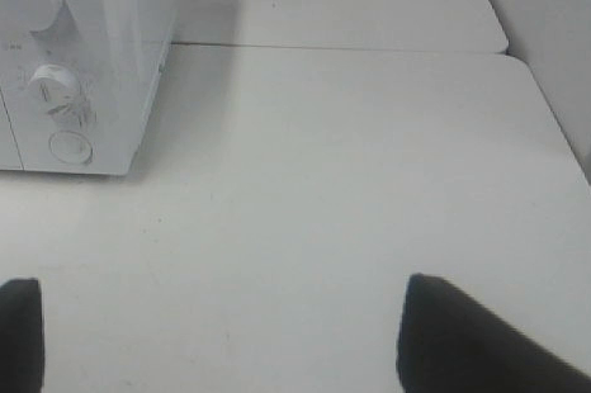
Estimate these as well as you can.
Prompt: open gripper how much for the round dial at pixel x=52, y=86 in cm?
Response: Approximately 3.2 centimeters

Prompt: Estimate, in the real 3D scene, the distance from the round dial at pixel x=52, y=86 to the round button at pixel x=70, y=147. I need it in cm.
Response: Approximately 7.4 centimeters

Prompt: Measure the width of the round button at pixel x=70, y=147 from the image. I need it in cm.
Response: Approximately 3.6 centimeters

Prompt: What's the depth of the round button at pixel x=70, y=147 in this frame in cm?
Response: Approximately 52.6 centimeters

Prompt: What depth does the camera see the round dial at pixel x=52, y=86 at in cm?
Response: Approximately 46.6 centimeters

